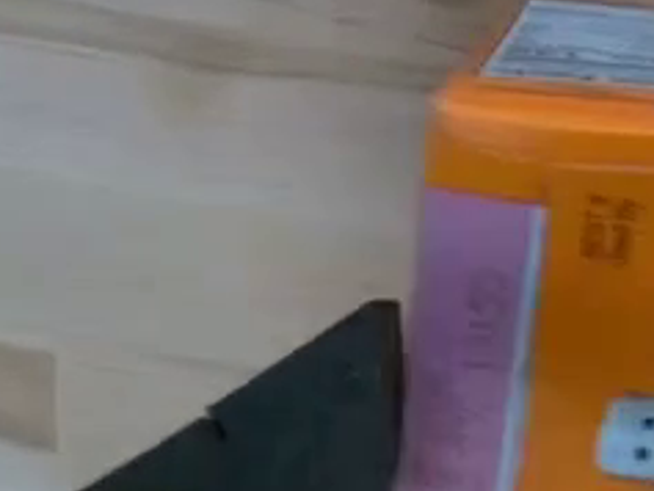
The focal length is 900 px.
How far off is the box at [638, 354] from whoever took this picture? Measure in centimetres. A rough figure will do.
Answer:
9 cm
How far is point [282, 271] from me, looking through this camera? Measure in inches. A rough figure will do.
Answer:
9 in
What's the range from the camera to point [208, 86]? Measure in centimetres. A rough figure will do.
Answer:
22 cm
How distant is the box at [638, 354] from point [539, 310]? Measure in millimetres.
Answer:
11 mm
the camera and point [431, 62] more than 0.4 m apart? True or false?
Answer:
false
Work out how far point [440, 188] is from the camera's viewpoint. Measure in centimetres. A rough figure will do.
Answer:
9 cm
